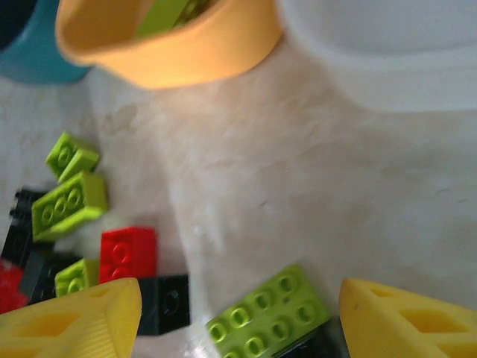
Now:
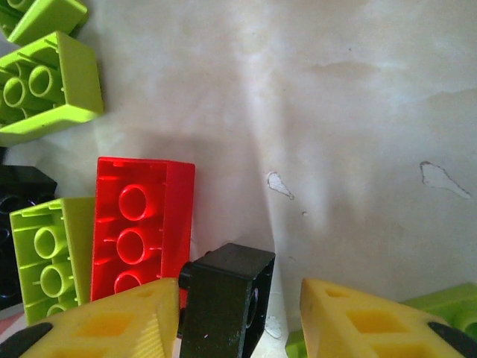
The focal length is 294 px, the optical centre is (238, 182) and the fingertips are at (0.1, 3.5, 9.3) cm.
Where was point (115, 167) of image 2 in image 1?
[109, 236]
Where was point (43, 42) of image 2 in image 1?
[75, 177]
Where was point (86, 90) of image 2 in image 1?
[97, 199]
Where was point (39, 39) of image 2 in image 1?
[73, 176]
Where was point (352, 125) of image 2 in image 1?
[228, 192]
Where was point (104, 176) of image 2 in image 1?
[104, 242]
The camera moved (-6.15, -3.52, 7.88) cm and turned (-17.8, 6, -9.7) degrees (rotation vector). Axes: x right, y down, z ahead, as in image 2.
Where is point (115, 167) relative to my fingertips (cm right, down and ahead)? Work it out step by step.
In image 1: (109, 236)
Lens distortion: small
With the camera's turn undone = (109, 236) rotated by (17.8, -6, 9.7) degrees = (70, 118)
Disparity in y = 118 - 167 = -49 px
Pixels from centre = 118 - 182 = -64 px
Depth = (focal length * move down - pixels from centre * move ahead) / disparity = (294 * (-3.52) - (-64) * 7.88) / (-49) = (-1034.88 - (-504.32)) / (-49) = -530.56 / (-49) = 10.8 cm
Right of the camera = (x - centre x) * depth / focal length = (115 - 238) * 10.8 / 294 = -4.5 cm
Down from the camera = (y - centre y) * depth / focal length = (167 - 182) * 10.8 / 294 = -0.6 cm
Offset = (right, down, depth) - fingertips = (-4.5, -0.6, 10.8) - (0.1, 3.5, 9.3) = (-4.6, -4.1, 1.5) cm
Between the fingers? no
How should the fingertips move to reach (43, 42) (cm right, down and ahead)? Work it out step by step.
In image 1: (75, 177)
Lens distortion: small, but the point shifts too little to triangulate reliably
Depth ~ 11.8 cm
Right of the camera = (x - centre x) * depth / focal length = (43 - 238) * 11.8 / 294 = -7.8 cm
Down from the camera = (y - centre y) * depth / focal length = (42 - 182) * 11.8 / 294 = -5.6 cm
Offset = (right, down, depth) - fingertips = (-7.8, -5.6, 11.8) - (0.1, 3.5, 9.3) = (-7.9, -9.1, 2.5) cm
Between the fingers? no
